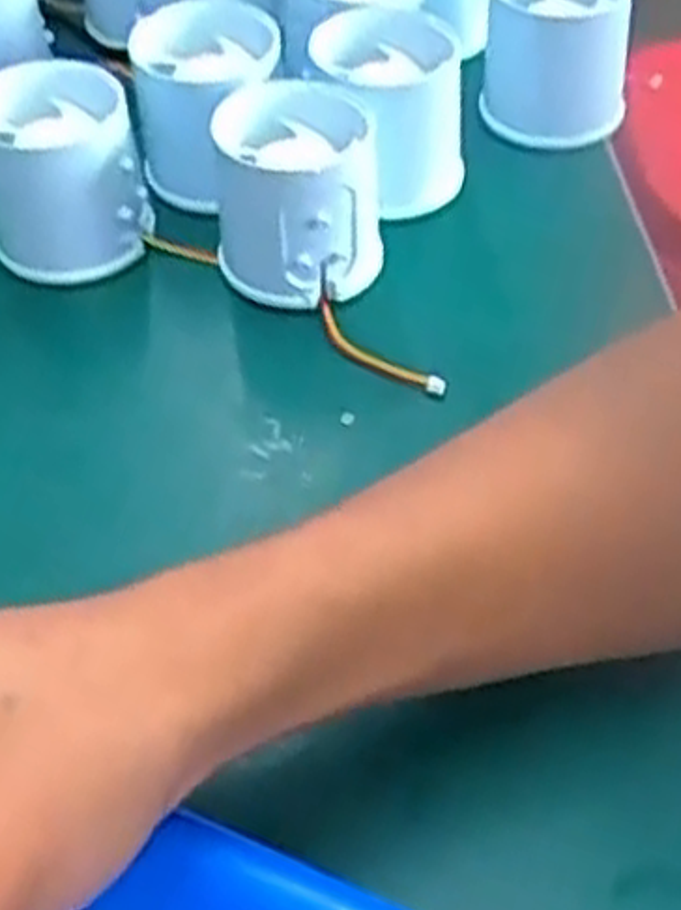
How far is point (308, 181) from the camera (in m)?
0.416
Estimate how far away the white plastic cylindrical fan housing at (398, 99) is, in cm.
47.6
